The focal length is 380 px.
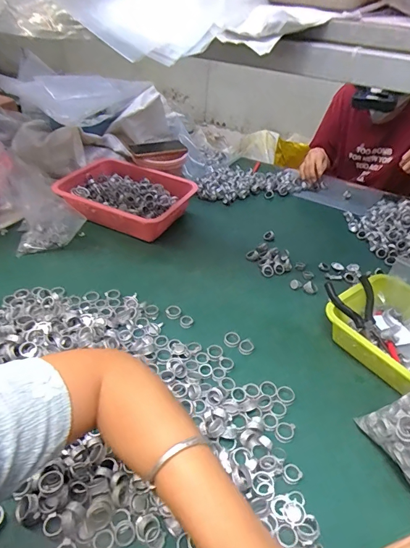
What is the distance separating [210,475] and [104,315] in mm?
459

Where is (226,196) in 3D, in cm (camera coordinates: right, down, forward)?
(5.9, -21.4, 105.4)

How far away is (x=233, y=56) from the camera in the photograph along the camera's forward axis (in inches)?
16.04

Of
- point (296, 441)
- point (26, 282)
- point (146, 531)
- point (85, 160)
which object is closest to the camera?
point (146, 531)

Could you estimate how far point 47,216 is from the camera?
927 millimetres

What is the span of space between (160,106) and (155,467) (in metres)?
0.99

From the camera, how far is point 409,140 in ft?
3.63

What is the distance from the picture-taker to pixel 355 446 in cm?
53.8

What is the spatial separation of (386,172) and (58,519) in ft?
3.85

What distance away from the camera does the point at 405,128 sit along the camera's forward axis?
1.10m

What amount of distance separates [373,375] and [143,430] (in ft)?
1.51

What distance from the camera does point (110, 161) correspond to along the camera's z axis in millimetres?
1049

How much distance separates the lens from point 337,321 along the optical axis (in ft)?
2.06

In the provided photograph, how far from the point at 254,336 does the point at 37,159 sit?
726 millimetres

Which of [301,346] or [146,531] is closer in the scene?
[146,531]

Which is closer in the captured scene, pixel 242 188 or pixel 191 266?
pixel 191 266

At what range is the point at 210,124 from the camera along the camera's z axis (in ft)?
6.94

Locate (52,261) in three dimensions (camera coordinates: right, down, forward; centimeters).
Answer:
(-33.6, -2.6, 83.8)

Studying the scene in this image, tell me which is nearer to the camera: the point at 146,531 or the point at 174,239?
the point at 146,531

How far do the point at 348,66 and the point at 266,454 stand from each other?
468mm

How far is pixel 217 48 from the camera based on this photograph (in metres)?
0.39

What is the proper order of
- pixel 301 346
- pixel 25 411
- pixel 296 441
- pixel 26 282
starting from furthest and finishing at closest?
pixel 26 282, pixel 301 346, pixel 296 441, pixel 25 411

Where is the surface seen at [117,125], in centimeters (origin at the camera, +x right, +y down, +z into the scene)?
(-24.1, -40.9, 105.2)
